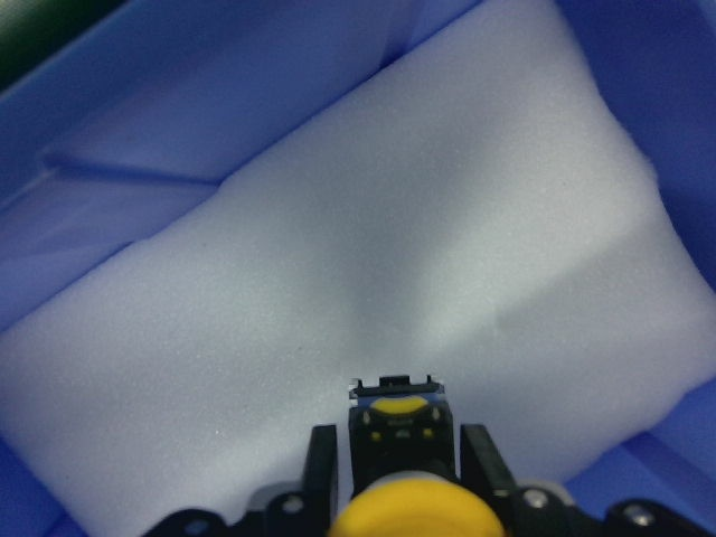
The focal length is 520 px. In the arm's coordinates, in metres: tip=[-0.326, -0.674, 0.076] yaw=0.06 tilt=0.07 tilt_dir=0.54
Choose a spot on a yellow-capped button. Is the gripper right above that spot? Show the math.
Yellow-capped button: pixel (402, 509)
Where the gripper would land: (379, 390)
Error right in the image ~ -0.005 m (measured parallel to the ground, though from here the point appears right of the landing spot)
Error up in the image ~ 0.010 m (measured parallel to the ground, though from here the point appears below the landing spot)
Image right, in the arm's axes = (cos(yaw), sin(yaw)) = (cos(0.06), sin(0.06)) = (0.998, 0.060)
Image up, in the arm's axes = (-sin(yaw), cos(yaw)) = (-0.060, 0.998)
Move = error right * image right + error up * image up = -0.005 * (0.998, 0.060) + 0.010 * (-0.060, 0.998) = (-0.006, 0.010) m
Goal = tip + move = (-0.326, -0.674) + (-0.006, 0.010) = (-0.332, -0.664) m
Length of the move = sqrt((-0.006)**2 + 0.010**2) = 0.012 m
Lined up (within 0.02 m)? 0.012 < 0.02, so yes
